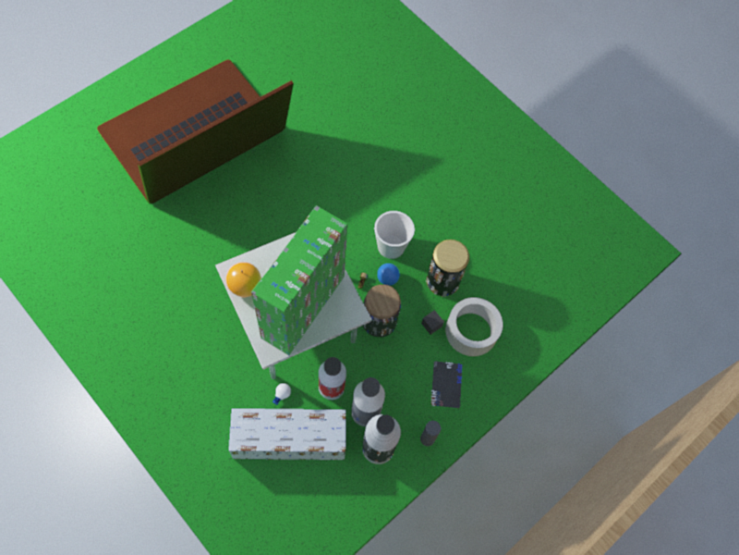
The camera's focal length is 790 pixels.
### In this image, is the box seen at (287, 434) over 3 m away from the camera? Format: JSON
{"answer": false}

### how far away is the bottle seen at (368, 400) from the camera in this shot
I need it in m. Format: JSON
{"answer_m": 1.31}

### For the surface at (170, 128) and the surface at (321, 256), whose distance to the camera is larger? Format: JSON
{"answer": "surface at (170, 128)"}

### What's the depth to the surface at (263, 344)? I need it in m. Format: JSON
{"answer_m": 1.34}

